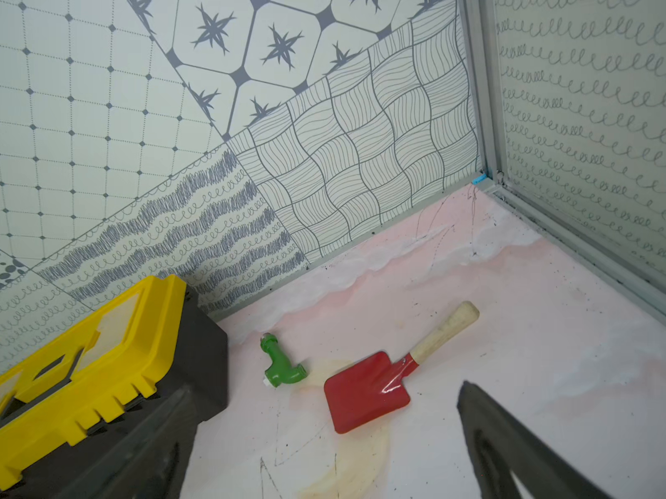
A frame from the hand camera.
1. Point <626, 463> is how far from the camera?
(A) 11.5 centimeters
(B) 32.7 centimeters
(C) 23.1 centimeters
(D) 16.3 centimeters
(C)
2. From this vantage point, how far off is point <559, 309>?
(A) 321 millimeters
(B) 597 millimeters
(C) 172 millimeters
(A)
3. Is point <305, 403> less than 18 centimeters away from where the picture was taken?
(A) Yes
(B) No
(B)
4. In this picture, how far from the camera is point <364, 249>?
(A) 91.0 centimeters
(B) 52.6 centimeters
(B)
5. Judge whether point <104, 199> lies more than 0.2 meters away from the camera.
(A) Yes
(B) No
(A)
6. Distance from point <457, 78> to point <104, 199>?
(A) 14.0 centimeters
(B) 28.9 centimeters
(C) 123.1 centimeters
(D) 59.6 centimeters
(D)
